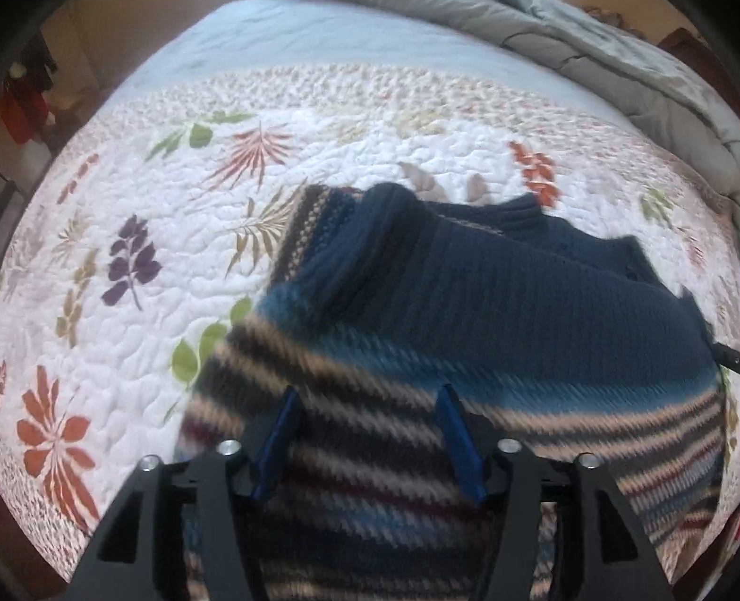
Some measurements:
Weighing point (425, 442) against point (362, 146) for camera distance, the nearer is point (425, 442).
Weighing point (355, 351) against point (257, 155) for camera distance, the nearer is point (355, 351).
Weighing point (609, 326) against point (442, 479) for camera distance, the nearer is point (442, 479).
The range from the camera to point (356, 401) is 126 mm.
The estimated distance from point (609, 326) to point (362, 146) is 247 mm.
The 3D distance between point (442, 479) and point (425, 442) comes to 20 mm.
